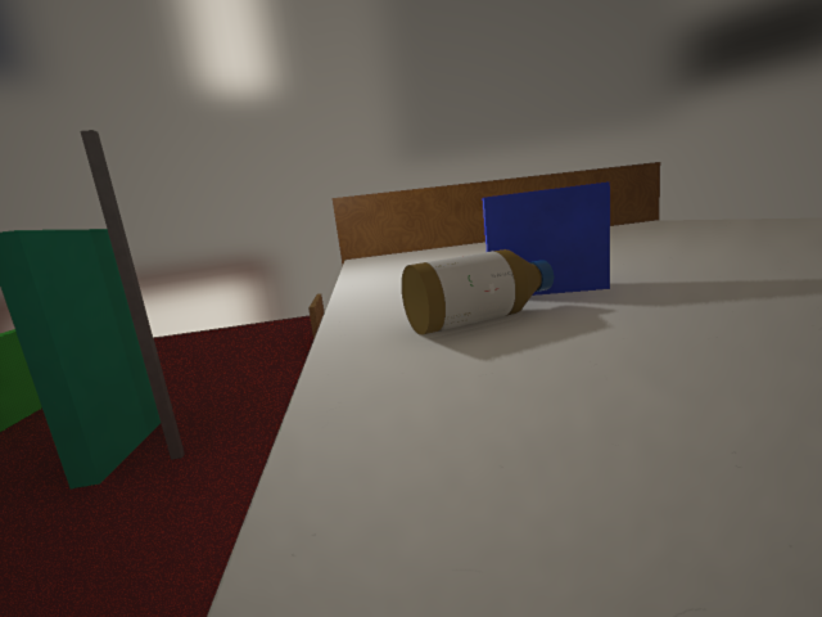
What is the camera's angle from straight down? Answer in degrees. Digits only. 77
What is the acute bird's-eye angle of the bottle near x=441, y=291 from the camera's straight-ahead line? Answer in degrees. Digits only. 70
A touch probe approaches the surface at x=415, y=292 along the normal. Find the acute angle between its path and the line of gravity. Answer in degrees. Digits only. 90
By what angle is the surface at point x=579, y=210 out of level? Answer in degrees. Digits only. 90
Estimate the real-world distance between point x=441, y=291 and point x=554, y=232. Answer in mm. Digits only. 187
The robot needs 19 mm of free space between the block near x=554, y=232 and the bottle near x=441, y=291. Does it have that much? Yep.
